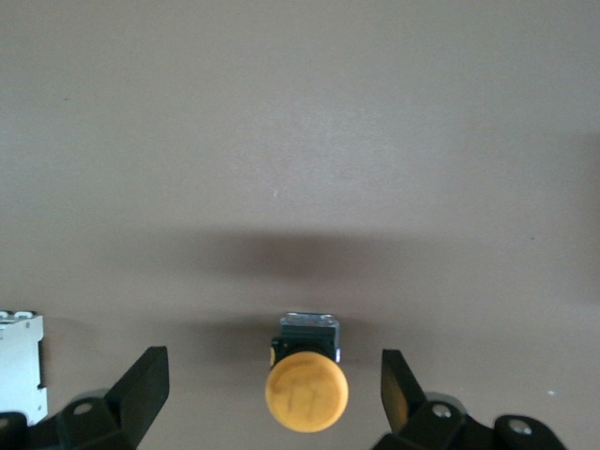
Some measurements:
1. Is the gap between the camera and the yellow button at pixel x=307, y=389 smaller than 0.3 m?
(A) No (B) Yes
B
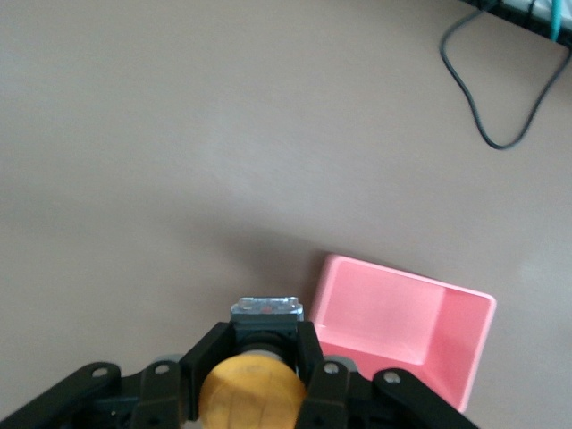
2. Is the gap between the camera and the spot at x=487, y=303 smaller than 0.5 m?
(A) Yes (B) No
A
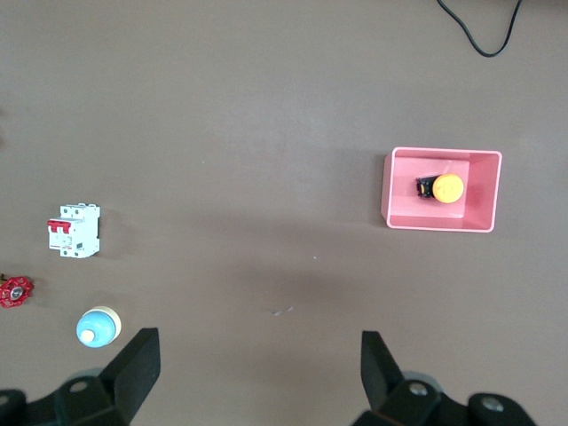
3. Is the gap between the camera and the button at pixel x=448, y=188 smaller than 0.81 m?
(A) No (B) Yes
B
